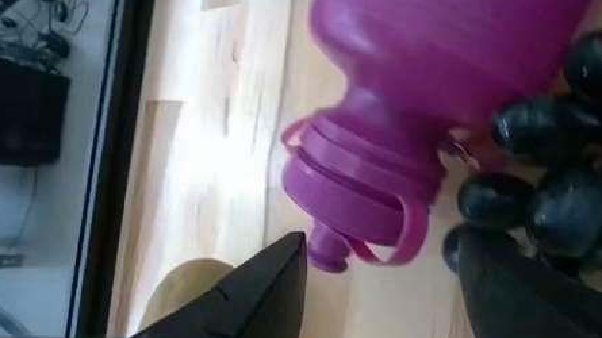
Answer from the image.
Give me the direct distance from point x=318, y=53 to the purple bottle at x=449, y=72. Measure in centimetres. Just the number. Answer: 11.3
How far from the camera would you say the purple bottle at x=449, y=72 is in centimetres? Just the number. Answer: 10.0
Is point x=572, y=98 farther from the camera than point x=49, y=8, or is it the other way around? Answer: point x=49, y=8
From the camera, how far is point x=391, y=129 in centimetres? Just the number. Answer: 11.3
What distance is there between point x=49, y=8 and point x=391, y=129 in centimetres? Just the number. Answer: 325.1
